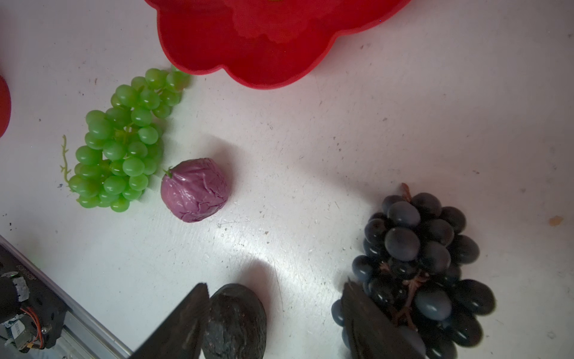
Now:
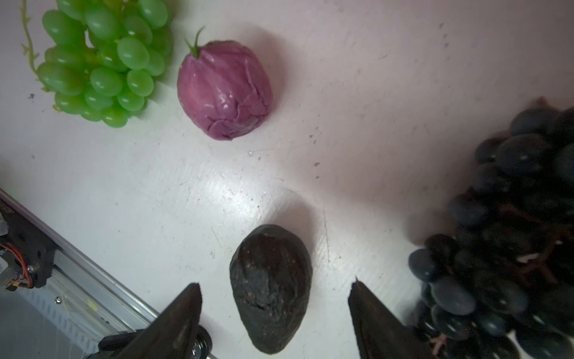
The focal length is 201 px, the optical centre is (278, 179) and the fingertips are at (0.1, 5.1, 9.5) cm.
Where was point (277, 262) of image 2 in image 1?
[230, 317]
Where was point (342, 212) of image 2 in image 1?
[288, 270]
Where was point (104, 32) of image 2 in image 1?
[114, 157]
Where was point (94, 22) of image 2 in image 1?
[107, 152]
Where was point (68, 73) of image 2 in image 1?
[89, 184]
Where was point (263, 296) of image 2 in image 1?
[220, 346]
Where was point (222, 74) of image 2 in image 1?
[187, 186]
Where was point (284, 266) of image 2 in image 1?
[235, 319]
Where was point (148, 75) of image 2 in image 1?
[144, 175]
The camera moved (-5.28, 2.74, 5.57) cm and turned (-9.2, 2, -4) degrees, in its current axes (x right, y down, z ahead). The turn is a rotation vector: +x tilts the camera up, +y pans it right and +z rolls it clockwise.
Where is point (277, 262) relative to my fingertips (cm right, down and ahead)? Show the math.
In image 1: (230, 317)
Lens distortion: small
With the camera's turn undone = (230, 317) rotated by (9.2, -2, 4) degrees = (219, 271)
Parallax in x = 219 - 277 = -58 px
Pixels from centre = 219 - 278 = -59 px
Depth = (focal length · move right - pixels from centre · move ahead) / parallax = (201 · (-5.28) - (-59) · 5.57) / (-58) = (-1061.28 - (-328.63)) / (-58) = -732.65 / (-58) = 12.6 cm
Right of the camera ≈ -0.1 cm
Down from the camera ≈ 4.9 cm
From the fingertips = (right, down, depth) - fingertips = (-0.1, 4.9, 12.6) - (0.1, 5.1, 9.5) = (-0.2, -0.2, 3.1) cm
If I closed now, would that point be between the fingertips? no
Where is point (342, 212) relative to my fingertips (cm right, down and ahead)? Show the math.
In image 1: (288, 270)
Lens distortion: small
With the camera's turn undone = (288, 270) rotated by (9.2, -2, 4) degrees = (276, 234)
Parallax in x = 276 - 342 = -66 px
Pixels from centre = 276 - 278 = -2 px
Depth = (focal length · move right - pixels from centre · move ahead) / parallax = (201 · (-5.28) - (-2) · 5.57) / (-66) = (-1061.28 - (-11.14)) / (-66) = -1050.14 / (-66) = 15.9 cm
Right of the camera = (x - centre x) · depth / focal length = (342 - 278) · 15.9 / 201 = 5.1 cm
Down from the camera = (y - centre y) · depth / focal length = (212 - 179) · 15.9 / 201 = 2.6 cm
From the fingertips = (right, down, depth) - fingertips = (5.1, 2.6, 15.9) - (0.1, 5.1, 9.5) = (5.0, -2.5, 6.4) cm
If I closed now, would that point be between the fingertips? no
